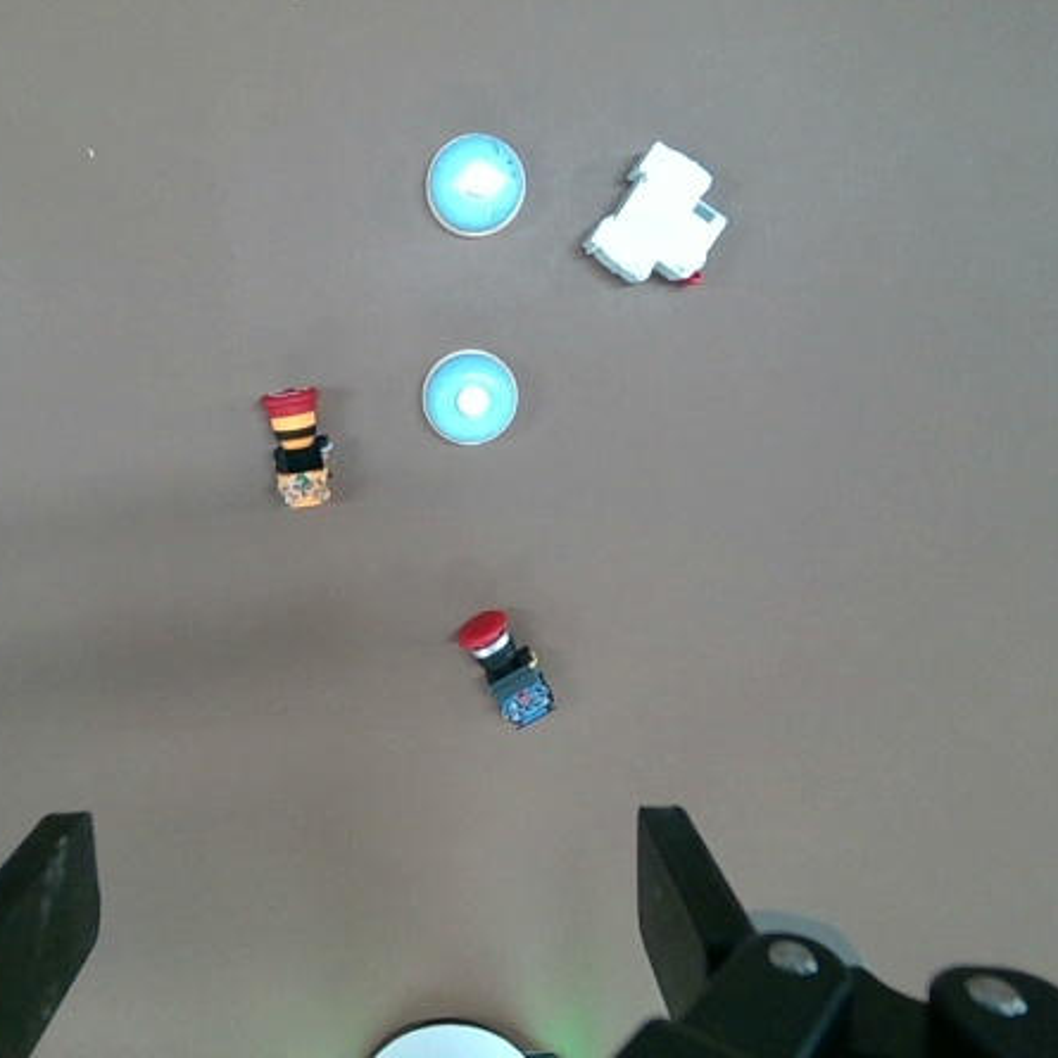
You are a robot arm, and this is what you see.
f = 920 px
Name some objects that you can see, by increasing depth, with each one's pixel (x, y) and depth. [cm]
1. white toy car: [662, 224], 57.8 cm
2. light blue bowl: [476, 181], 58.7 cm
3. light blue bowl: [469, 395], 59.7 cm
4. toy figure: [300, 460], 60.8 cm
5. toy figure: [514, 678], 63.3 cm

